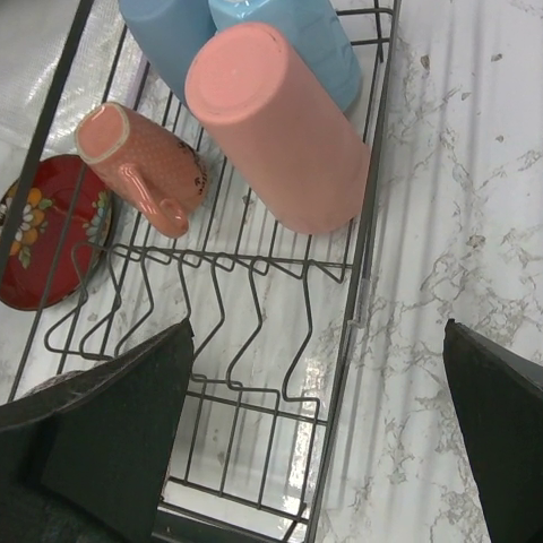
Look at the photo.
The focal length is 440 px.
Prompt: If you're looking at the tall salmon-pink ceramic tumbler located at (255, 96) in the image and want to look at the salmon-pink mug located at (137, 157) next, which way do you shift your gaze, left or right?
Response: left

Prompt: Is the salmon-pink mug farther from the left or right edge of the photo?
Response: right

